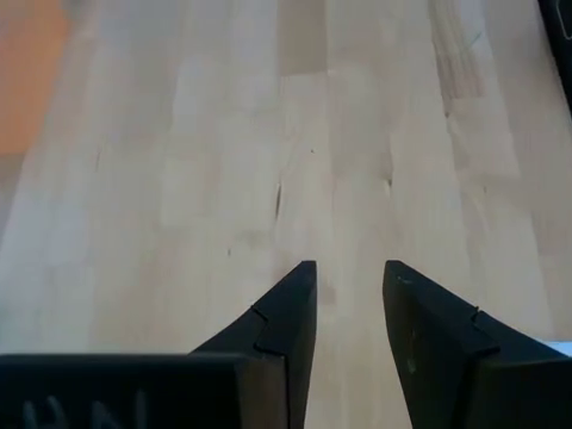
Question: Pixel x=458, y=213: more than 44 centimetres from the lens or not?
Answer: no

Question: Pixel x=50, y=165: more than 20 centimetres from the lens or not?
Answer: yes

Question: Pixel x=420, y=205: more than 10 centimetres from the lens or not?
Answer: yes

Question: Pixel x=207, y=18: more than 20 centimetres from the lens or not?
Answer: yes

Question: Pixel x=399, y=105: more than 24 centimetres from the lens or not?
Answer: yes

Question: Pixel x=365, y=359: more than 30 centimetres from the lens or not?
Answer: no

